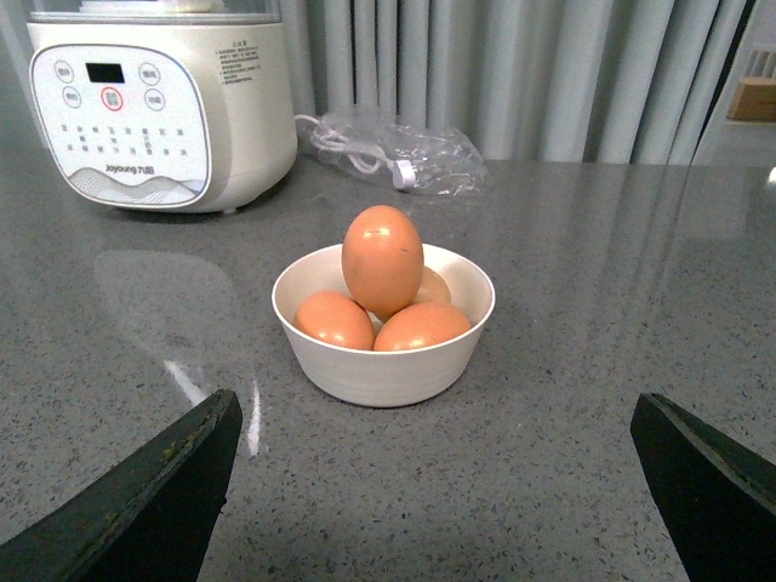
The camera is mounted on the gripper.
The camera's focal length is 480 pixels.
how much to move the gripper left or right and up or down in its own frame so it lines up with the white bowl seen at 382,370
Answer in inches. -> 0.4 inches left, then 2.7 inches down
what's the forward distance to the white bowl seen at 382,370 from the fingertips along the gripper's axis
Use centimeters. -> about 9.8 centimeters
